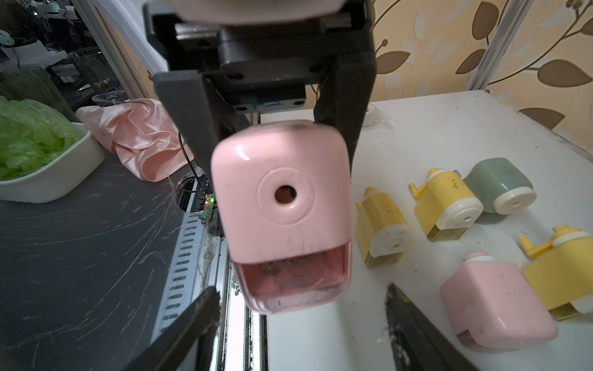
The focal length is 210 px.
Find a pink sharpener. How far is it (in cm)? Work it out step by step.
Position in the image: (499, 316)
Endpoints: (456, 333), (529, 284)
Size in pixels = √((529 - 456)² + (333 - 284)²) = 88 px
Actual size ≈ 8.9 cm
Depth = focal length × actual size / size in pixels = 210 × 8.9 / 88 = 21.2 cm
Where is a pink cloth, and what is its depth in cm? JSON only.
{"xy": [132, 128], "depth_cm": 45.1}
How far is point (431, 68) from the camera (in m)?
0.629
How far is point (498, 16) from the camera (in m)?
0.557
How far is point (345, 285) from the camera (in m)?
0.094
